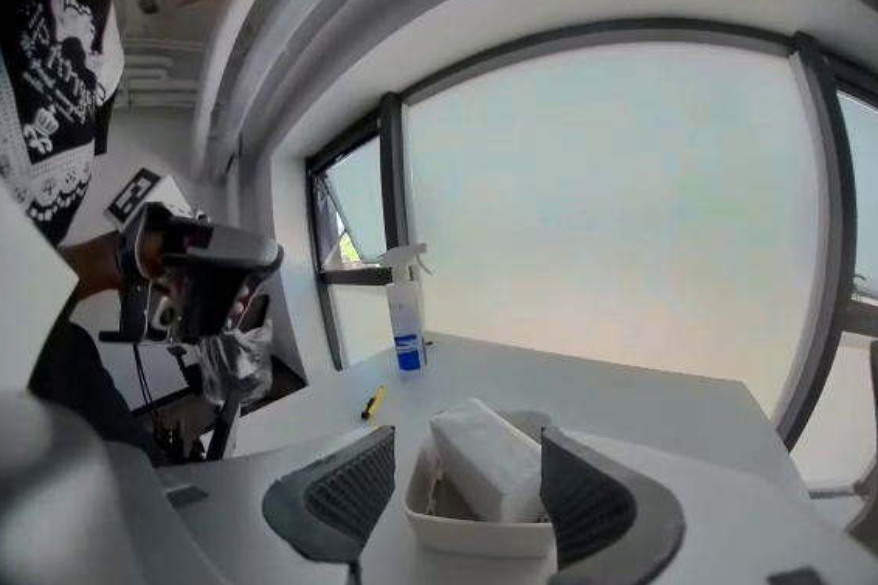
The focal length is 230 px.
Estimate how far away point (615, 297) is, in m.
0.68
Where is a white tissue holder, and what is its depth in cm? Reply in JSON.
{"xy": [447, 534], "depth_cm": 13.9}
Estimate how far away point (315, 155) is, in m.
1.25
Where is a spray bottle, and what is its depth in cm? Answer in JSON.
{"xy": [402, 290], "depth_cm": 40.0}
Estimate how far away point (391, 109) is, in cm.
82.3
